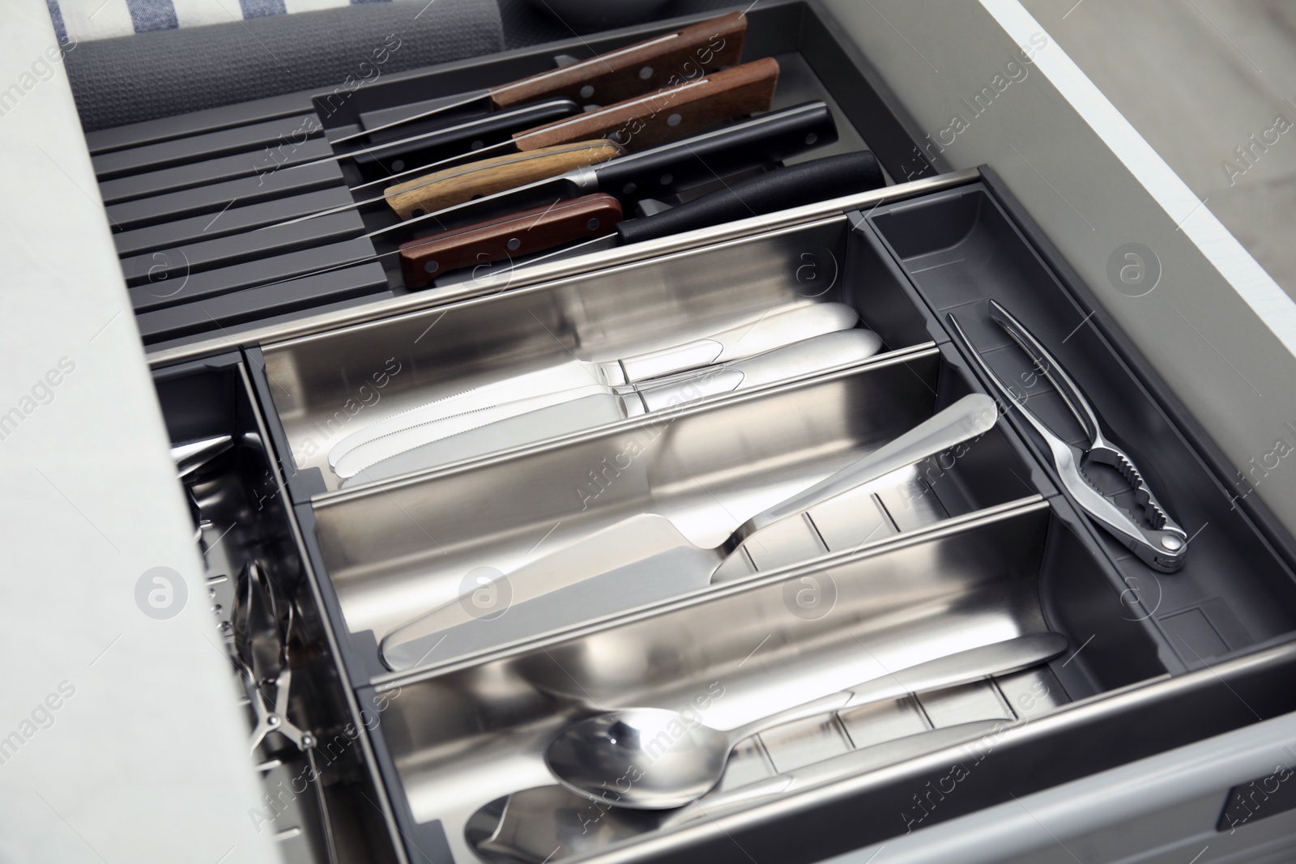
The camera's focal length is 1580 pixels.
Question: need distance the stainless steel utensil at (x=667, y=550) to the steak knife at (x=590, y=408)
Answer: Somewhere around 6.9 centimeters.

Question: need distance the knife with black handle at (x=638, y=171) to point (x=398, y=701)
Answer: Somewhere around 25.4 centimeters.

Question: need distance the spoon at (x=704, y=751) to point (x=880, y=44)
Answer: Somewhere around 34.3 centimeters.

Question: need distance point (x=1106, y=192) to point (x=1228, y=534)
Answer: Somewhere around 13.8 centimeters.

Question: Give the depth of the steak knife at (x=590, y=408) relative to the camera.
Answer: That's 61.0 centimeters.

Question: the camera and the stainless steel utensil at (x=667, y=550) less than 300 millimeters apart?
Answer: No.

